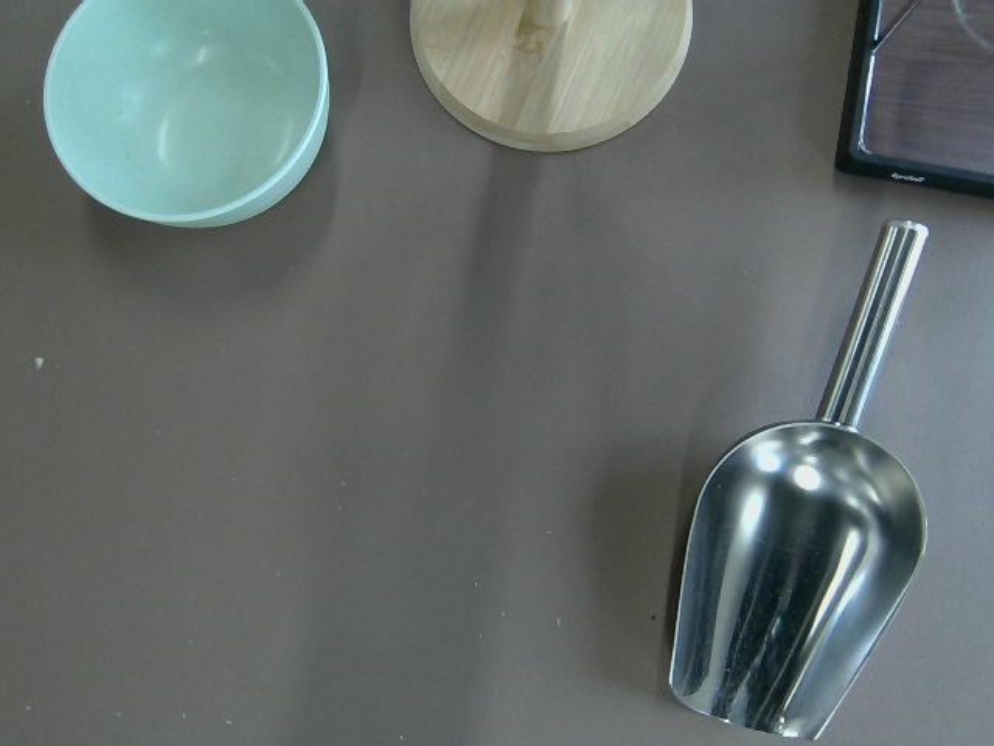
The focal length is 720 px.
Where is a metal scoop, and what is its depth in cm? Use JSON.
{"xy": [805, 547], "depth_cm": 32.7}
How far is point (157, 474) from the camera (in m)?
0.37
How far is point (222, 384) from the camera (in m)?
0.37
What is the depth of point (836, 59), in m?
0.38
